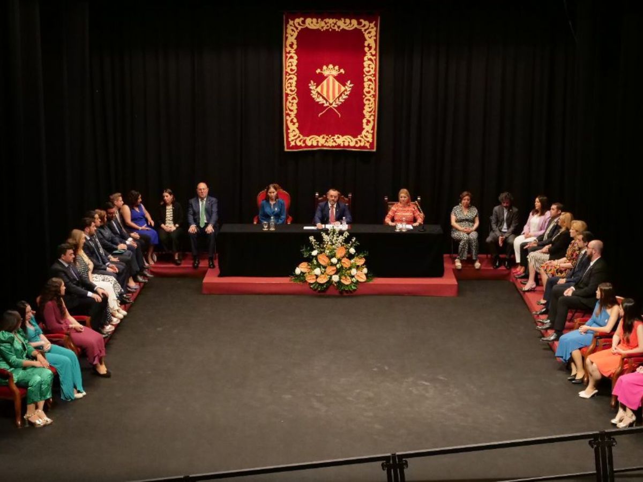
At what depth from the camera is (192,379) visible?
25.4 feet

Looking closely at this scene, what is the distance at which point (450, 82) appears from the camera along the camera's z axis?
38.3ft

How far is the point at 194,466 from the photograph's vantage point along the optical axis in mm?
6184

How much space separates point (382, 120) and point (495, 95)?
4.65ft

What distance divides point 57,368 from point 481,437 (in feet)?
10.4

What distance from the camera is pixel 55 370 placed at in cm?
714

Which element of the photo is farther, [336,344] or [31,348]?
[336,344]

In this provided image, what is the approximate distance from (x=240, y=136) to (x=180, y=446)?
606 centimetres

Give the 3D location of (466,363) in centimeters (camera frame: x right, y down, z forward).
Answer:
(124, 104, 812)

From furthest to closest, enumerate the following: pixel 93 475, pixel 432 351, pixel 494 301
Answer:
pixel 494 301, pixel 432 351, pixel 93 475

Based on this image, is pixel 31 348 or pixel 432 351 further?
pixel 432 351

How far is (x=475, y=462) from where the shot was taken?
6191mm

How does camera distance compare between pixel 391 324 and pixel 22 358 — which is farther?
pixel 391 324

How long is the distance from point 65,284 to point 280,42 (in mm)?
4770

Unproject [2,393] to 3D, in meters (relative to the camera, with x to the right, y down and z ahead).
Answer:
(-2.25, 1.07, 6.70)

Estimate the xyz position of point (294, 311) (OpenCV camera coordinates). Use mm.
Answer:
(-273, 715, 9586)

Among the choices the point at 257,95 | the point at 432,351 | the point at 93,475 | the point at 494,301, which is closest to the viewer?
the point at 93,475

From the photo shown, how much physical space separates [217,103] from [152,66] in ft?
3.00

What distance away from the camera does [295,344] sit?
8594 millimetres

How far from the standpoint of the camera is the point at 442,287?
1016 centimetres

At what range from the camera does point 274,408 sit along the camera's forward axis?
712cm

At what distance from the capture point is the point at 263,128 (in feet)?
39.0

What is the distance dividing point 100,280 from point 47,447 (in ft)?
9.29
